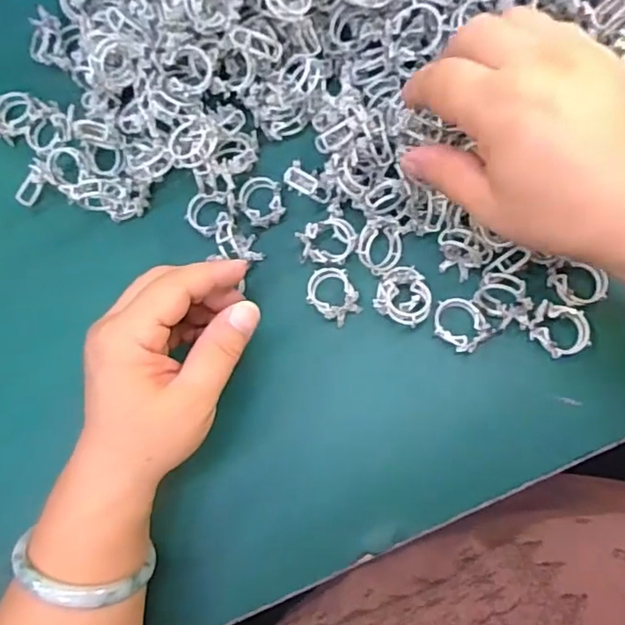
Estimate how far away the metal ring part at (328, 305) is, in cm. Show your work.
Opposite edges: (337, 267), (337, 324)
Actual span ≈ 3.2 cm
Span in pixels = 324 - 267 = 57 px
Focal length ≈ 560 px
Distance = focal length · actual span / span in pixels = 560 · 3.2 / 57 = 31.4 cm
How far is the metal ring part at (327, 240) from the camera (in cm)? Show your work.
Opposite edges: (297, 236), (358, 236)
Actual span ≈ 3.4 cm
Span in pixels = 358 - 297 = 61 px
Distance = focal length · actual span / span in pixels = 560 · 3.4 / 61 = 31.2 cm
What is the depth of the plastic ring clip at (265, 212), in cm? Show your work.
Opposite edges: (261, 176), (261, 228)
Actual span ≈ 3.1 cm
Span in pixels = 228 - 176 = 52 px
Distance = focal length · actual span / span in pixels = 560 · 3.1 / 52 = 33.4 cm
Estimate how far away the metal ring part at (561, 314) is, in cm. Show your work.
Opposite edges: (528, 329), (590, 329)
Actual span ≈ 3.3 cm
Span in pixels = 590 - 528 = 62 px
Distance = focal length · actual span / span in pixels = 560 · 3.3 / 62 = 29.8 cm
